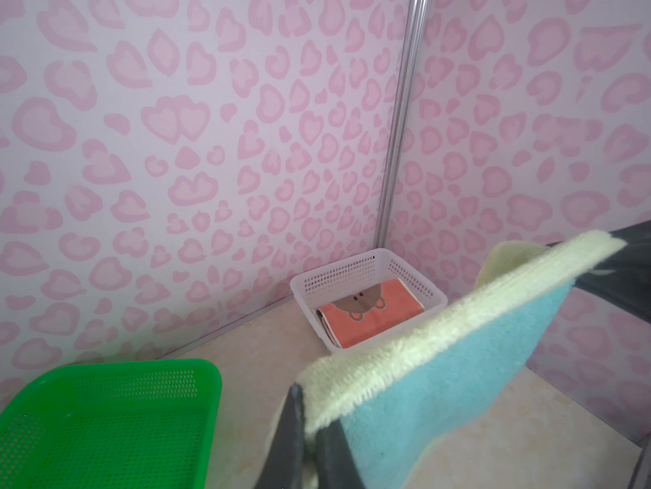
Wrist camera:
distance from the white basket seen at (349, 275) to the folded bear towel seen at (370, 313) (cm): 14
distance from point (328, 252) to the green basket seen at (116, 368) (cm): 61
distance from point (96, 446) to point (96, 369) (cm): 13
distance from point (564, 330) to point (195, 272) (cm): 88
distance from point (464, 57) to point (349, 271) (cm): 58
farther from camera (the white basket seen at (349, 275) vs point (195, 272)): white basket seen at (349, 275)
